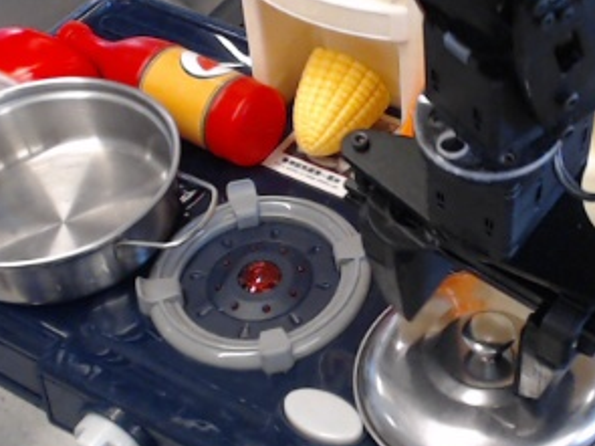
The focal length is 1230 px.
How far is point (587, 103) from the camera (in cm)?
30.2
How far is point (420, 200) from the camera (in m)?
0.358
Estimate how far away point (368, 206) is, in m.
0.374
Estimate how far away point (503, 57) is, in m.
0.284
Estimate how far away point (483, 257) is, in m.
0.347
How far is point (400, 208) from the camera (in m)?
0.372
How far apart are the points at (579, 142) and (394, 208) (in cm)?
6.3
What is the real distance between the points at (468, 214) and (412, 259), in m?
0.056
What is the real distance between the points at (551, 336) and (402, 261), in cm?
5.8
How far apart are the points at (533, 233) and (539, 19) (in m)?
0.101
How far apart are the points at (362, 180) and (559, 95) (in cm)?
10.6
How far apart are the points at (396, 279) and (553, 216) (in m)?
0.060
